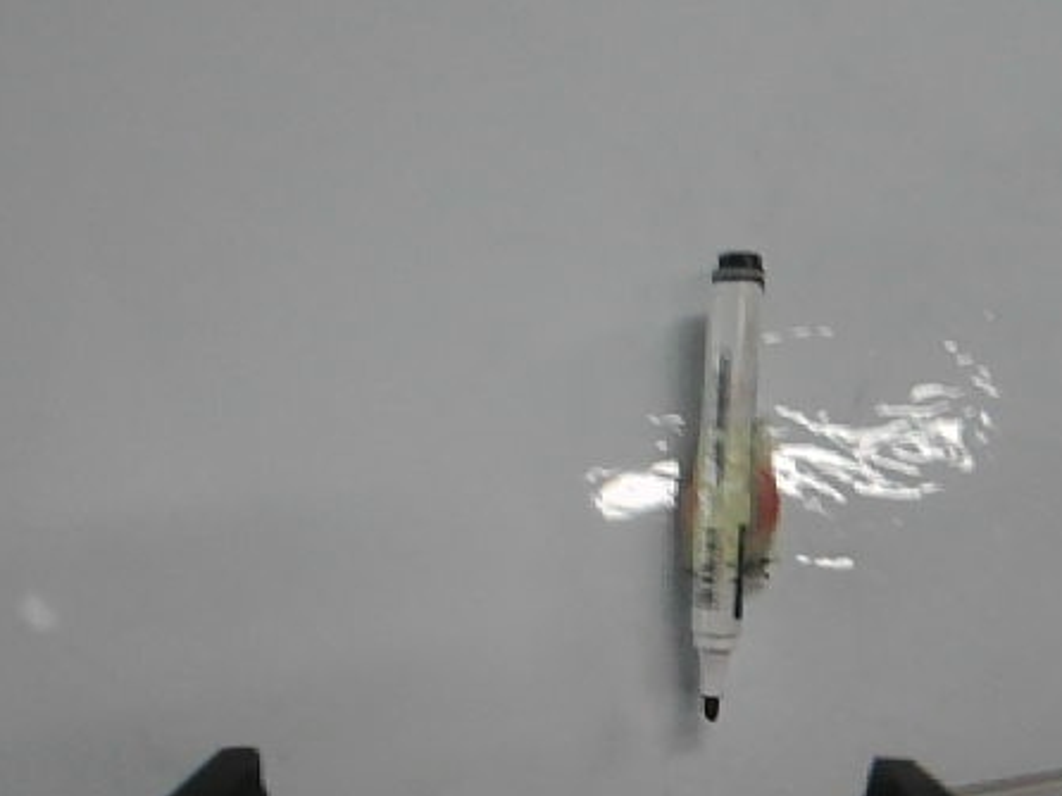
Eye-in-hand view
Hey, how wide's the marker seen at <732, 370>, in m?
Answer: 0.016 m.
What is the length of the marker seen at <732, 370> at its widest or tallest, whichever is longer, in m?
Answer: 0.133 m.
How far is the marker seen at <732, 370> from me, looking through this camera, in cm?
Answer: 33.3 cm.
